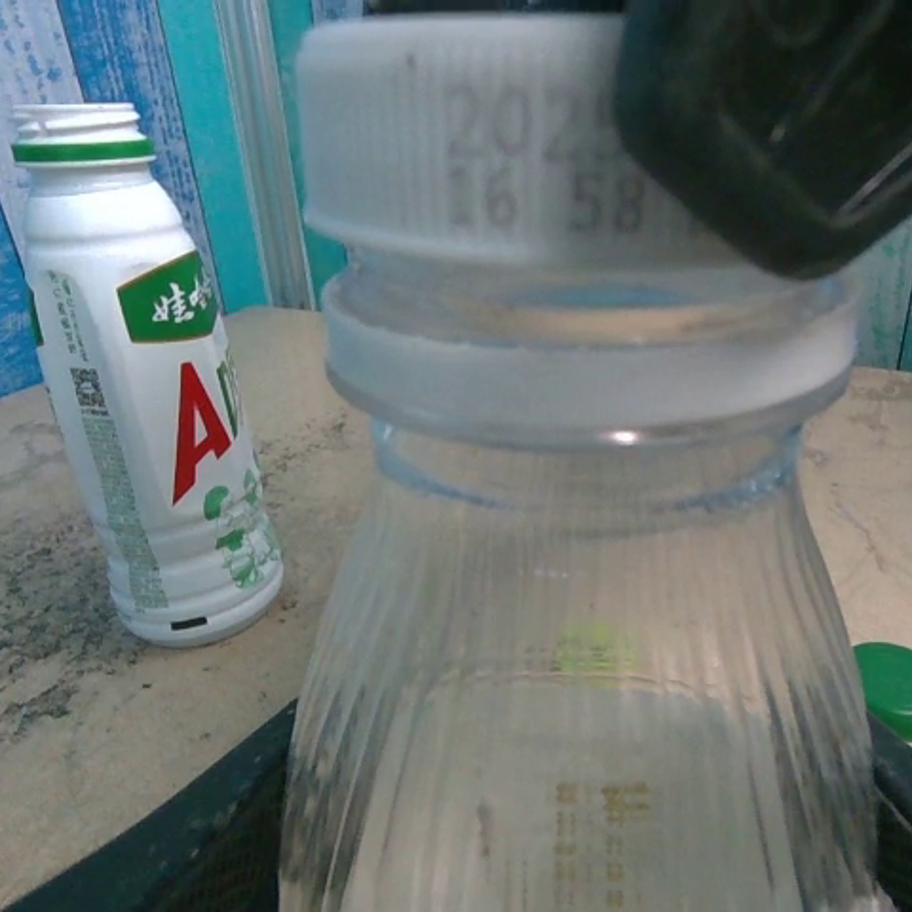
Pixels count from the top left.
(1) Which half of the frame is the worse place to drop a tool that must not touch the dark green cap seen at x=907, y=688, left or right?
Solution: right
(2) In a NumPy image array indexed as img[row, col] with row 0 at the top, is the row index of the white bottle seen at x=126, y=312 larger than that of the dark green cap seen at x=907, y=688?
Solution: no
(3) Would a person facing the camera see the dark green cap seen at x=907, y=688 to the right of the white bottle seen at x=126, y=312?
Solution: no
